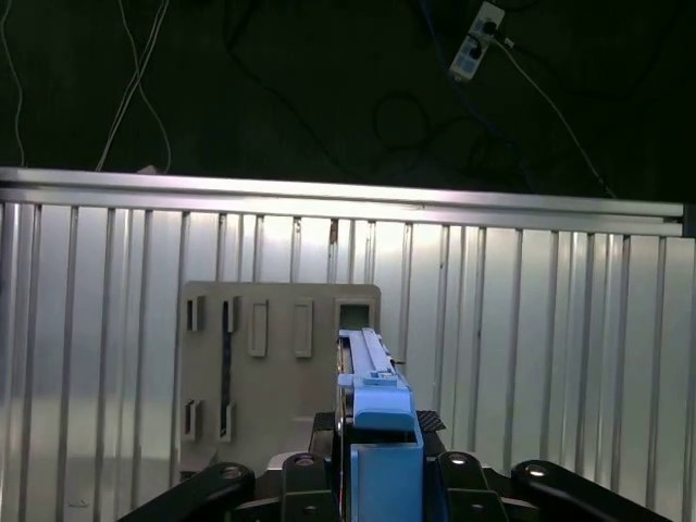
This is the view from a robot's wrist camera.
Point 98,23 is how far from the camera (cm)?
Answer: Maybe 129.9cm.
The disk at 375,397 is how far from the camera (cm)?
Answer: Maybe 13.0cm.
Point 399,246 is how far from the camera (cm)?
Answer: Maybe 46.5cm.
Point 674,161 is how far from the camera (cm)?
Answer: Maybe 131.6cm.
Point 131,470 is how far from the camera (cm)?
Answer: Maybe 45.9cm.
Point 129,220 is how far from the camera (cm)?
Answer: Maybe 46.2cm.
